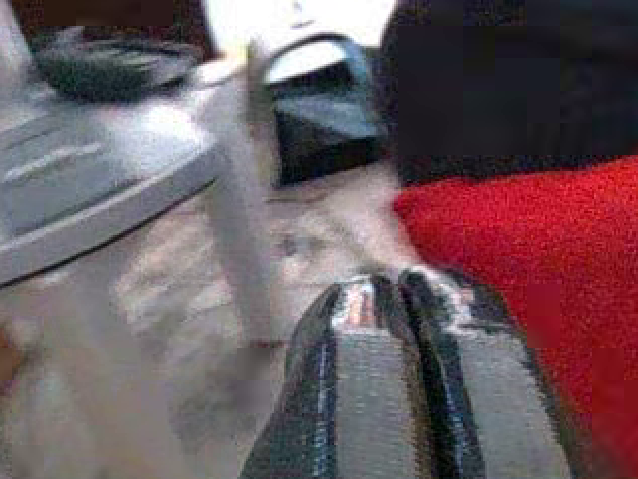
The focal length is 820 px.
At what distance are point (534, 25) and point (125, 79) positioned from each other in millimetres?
335

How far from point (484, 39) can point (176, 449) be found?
0.464m

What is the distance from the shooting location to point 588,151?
0.492m

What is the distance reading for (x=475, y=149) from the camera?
522 mm

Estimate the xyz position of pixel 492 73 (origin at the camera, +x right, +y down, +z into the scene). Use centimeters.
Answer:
(10.2, -9.7, 47.7)

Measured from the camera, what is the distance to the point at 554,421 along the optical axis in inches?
2.47

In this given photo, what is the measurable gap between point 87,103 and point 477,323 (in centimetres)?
61.6

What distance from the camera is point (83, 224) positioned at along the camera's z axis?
550mm

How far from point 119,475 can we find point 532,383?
2.329 ft

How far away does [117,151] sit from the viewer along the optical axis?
590 millimetres

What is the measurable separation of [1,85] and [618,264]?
1.589ft

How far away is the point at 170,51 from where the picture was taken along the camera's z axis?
0.774 metres

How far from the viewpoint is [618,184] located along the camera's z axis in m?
0.396

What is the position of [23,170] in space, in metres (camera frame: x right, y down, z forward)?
(-0.206, -0.048, 0.573)

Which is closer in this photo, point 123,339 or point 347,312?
point 347,312

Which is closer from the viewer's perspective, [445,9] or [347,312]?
[347,312]

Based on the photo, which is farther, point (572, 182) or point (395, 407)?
point (572, 182)

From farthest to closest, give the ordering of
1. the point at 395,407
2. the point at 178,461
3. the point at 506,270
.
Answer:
the point at 178,461
the point at 506,270
the point at 395,407

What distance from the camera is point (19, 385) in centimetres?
96.8

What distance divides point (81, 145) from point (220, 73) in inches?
9.29

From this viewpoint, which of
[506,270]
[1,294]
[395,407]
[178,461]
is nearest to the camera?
[395,407]

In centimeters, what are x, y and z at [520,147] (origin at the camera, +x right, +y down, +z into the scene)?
(12.7, -5.7, 50.8)

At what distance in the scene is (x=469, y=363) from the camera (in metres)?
0.068
